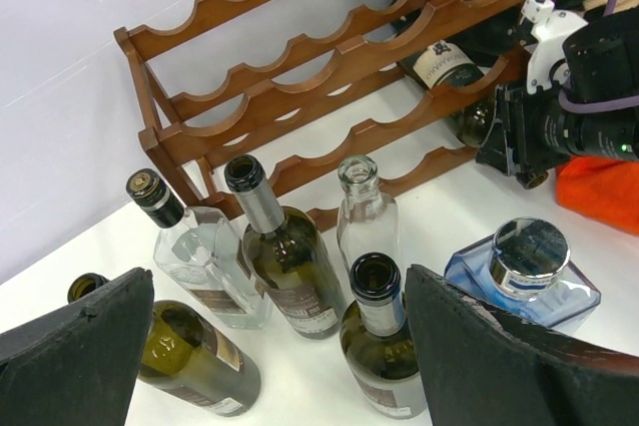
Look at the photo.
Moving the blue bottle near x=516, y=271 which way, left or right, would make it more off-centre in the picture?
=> right
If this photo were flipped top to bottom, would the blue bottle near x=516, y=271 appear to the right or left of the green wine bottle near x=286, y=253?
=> right
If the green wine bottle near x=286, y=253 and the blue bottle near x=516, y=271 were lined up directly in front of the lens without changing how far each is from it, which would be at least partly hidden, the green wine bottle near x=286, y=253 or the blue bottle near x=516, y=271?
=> the green wine bottle
